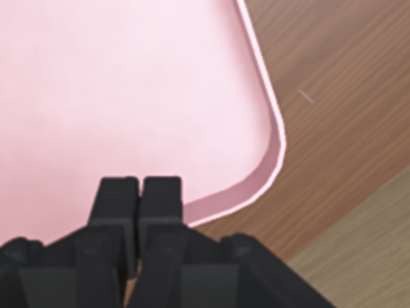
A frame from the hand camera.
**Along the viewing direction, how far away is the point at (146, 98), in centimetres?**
17.5 cm.

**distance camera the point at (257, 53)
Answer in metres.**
0.151 m.

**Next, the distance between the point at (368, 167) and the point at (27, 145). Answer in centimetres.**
17.8 cm.

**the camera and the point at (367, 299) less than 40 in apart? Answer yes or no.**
Yes.

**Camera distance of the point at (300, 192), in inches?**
8.3 in.

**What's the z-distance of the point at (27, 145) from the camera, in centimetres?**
18.0 cm.

